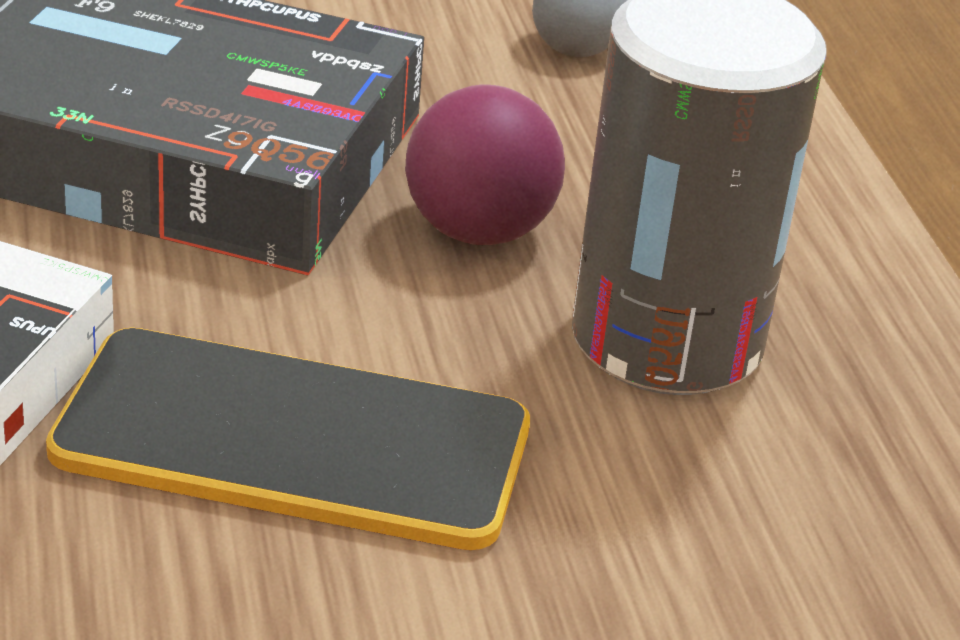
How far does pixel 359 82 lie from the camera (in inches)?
29.20

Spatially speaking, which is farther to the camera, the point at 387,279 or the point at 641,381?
the point at 387,279

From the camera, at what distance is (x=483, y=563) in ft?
1.952

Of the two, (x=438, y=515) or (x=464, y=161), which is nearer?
(x=438, y=515)

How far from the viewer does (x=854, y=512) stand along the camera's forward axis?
62.7 cm

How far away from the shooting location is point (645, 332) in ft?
2.132

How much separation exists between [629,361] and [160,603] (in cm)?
17.7

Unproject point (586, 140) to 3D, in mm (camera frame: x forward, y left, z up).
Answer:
(793, -42, 70)

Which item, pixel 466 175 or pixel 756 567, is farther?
pixel 466 175

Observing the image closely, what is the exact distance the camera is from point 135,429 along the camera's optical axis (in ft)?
2.028

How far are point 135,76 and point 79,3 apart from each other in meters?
0.059

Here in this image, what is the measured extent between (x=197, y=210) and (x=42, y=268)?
7.2 centimetres

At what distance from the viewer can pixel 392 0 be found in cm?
87.4

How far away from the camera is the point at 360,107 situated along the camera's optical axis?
72.7 cm

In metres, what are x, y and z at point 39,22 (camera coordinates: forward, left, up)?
(0.758, 0.165, 0.111)

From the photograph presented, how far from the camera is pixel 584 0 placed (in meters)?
0.819

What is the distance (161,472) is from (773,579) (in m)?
0.185

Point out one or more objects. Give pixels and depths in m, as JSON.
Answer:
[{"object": "can", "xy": [693, 188], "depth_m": 0.615}]
